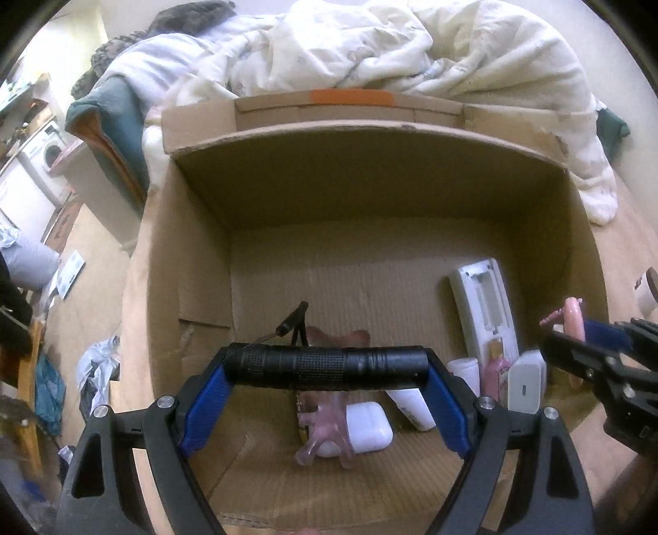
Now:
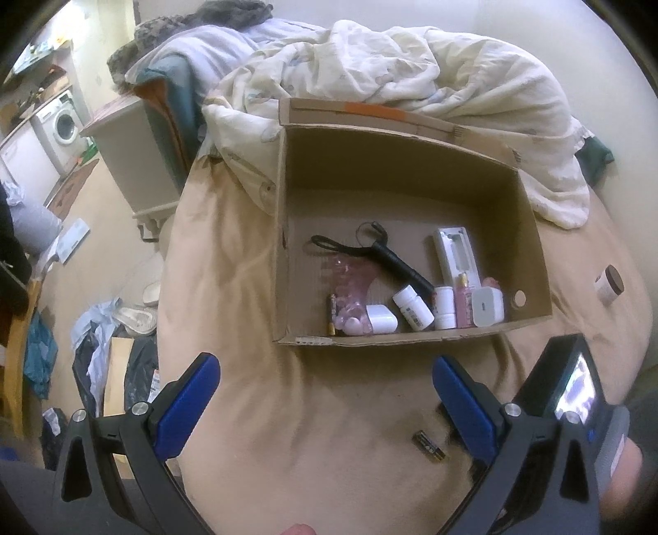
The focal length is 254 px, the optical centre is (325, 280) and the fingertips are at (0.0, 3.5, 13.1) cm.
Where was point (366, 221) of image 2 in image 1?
[346, 269]
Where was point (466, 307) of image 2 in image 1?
[500, 389]
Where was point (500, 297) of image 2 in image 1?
[544, 369]
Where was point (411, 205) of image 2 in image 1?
[415, 231]
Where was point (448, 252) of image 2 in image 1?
[472, 302]
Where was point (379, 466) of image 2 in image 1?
out of view
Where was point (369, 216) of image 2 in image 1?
[352, 259]
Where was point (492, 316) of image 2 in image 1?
[536, 403]
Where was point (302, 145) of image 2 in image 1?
[212, 174]
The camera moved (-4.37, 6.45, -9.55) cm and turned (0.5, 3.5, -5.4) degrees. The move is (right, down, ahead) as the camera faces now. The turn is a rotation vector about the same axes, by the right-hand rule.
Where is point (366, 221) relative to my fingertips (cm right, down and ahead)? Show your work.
Same point in image 1: (346, 269)
Lens distortion: small
With the camera's turn undone = (346, 269) rotated by (-0.5, -3.5, 5.4) degrees = (331, 273)
Shift in y = 273 - 221 = 52 px
Pixels from centre = 273 - 280 = -7 px
Depth = (focal length * move down - pixels from centre * move ahead) / shift = (254 * 6.45 - (-7) * (-9.55)) / 52 = (1638.3 - 66.85) / 52 = 1571.45 / 52 = 30.2 cm
Right of the camera ~ 4.9 cm
Down from the camera ~ -7.2 cm
Offset = (right, down, depth) - fingertips = (4.9, -7.2, 30.2) - (0.0, 3.5, 13.1) = (4.9, -10.7, 17.1) cm
If I closed now, would that point be between the fingertips? no
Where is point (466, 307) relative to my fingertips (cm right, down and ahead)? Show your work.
Same point in image 1: (500, 389)
Lens distortion: too large to triangulate
Estimated depth ~ 24.7 cm
Right of the camera ~ 15.5 cm
Down from the camera ~ 3.0 cm
Offset = (right, down, depth) - fingertips = (15.5, 3.0, 24.7) - (0.0, 3.5, 13.1) = (15.5, -0.5, 11.6) cm
If I closed now, would that point be between the fingertips? no
